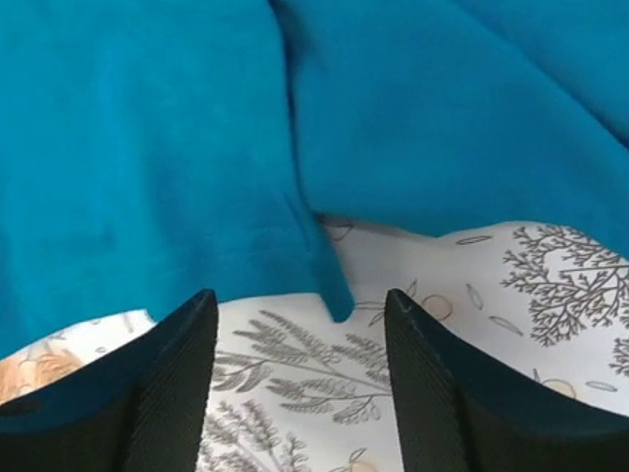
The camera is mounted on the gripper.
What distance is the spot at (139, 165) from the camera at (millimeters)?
It's 168 mm away.

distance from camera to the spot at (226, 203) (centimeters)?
Close to 16.9 cm.

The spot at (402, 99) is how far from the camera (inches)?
The camera is 5.4 in from the spot at (402, 99).

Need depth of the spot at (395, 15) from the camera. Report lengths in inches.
Close to 5.1 in.

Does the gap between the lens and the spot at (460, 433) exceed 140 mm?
no

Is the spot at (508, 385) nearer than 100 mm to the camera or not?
yes

